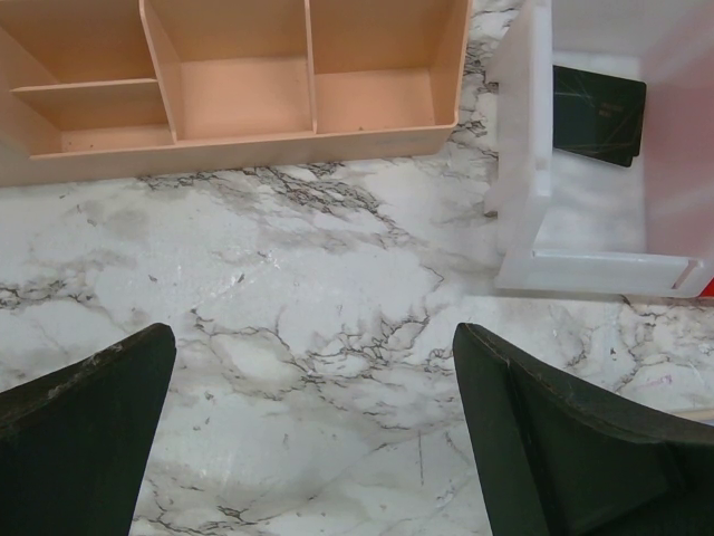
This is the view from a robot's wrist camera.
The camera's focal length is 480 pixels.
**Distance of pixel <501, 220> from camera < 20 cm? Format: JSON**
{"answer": false}

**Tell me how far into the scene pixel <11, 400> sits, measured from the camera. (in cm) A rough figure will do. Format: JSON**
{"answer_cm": 8}

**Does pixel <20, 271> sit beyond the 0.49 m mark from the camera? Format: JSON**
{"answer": false}

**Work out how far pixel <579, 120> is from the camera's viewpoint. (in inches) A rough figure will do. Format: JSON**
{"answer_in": 13}

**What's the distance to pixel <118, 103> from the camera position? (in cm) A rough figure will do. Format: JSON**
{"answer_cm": 27}

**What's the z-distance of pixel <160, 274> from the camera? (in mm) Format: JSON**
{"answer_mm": 299}

